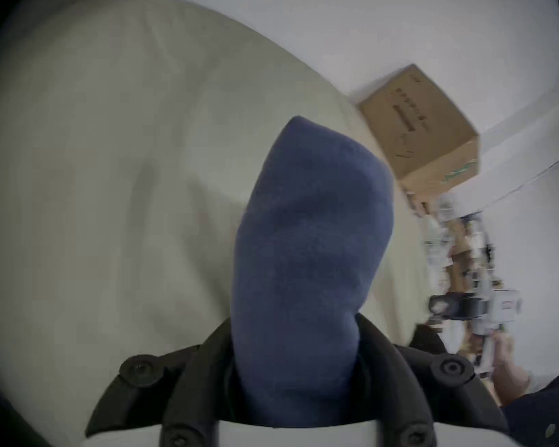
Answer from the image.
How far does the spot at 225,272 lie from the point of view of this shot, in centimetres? Depth: 18.7 centimetres.
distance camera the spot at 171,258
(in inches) 6.3 inches from the camera.
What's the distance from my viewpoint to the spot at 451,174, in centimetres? Depth: 78.1 centimetres.
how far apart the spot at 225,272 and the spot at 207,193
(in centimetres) approx 8.8 centimetres
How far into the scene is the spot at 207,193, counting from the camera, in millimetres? Roughly 207 millimetres.
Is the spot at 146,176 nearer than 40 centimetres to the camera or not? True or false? True.
